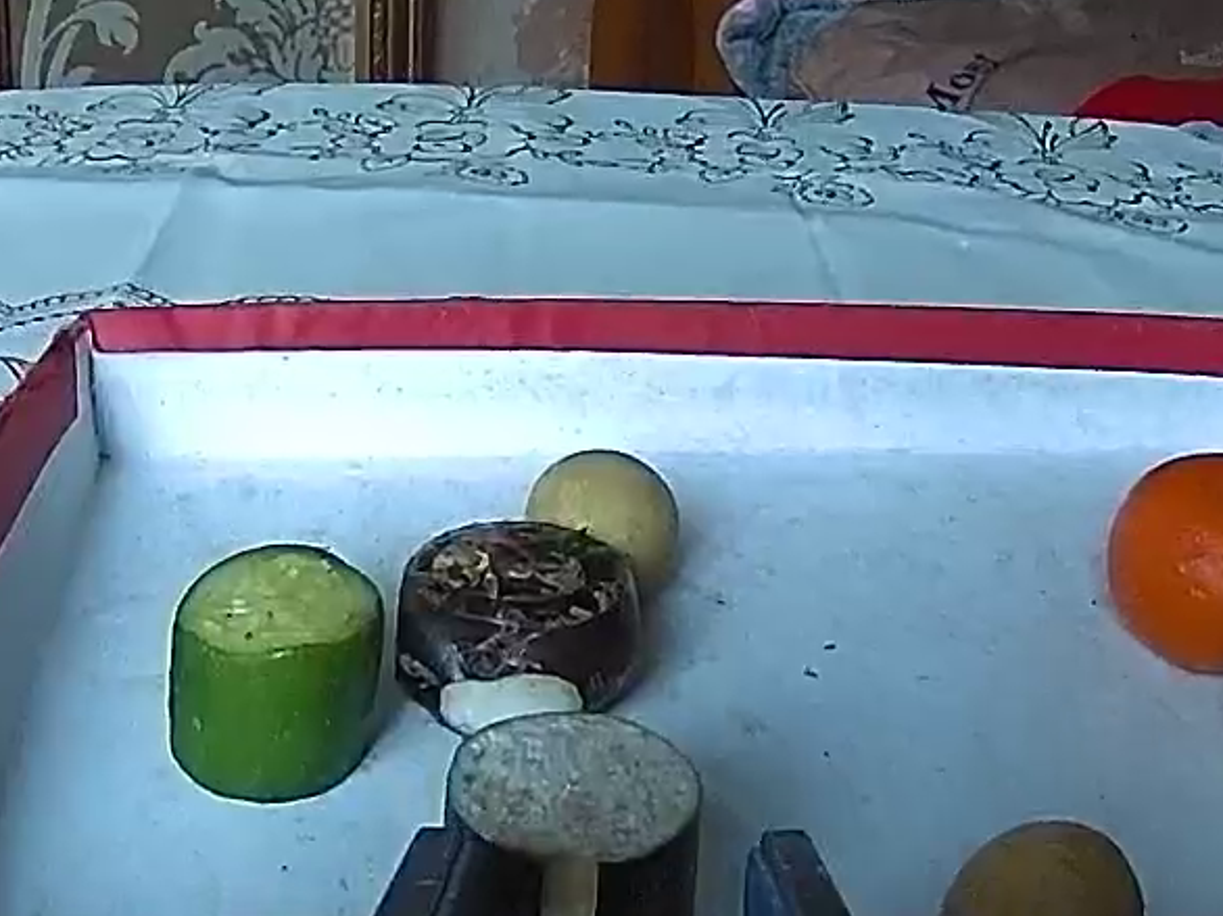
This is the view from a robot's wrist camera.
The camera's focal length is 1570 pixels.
In this image, is the green cucumber chunk narrower than 3 inches? (Y/N) -> Y.
Who's farther from the camera here, the green cucumber chunk or the dark sugarcane stub? -> The green cucumber chunk.
hey which is further back, the red-rimmed tray or the brown longan -> The red-rimmed tray.
